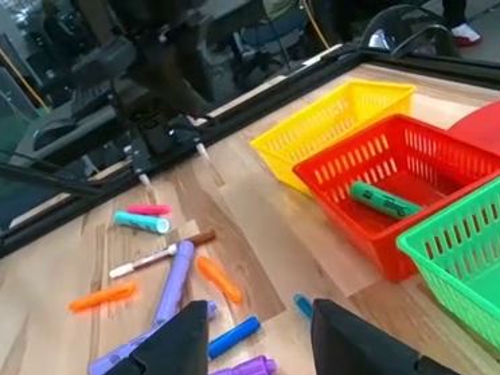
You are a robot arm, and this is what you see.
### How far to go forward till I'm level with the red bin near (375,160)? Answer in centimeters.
Around 32.1 cm

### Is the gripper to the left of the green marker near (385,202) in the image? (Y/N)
Y

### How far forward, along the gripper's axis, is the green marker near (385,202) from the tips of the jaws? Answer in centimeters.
Around 26.5 cm

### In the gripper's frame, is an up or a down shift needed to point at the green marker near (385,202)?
Down

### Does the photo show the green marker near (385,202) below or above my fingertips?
Above

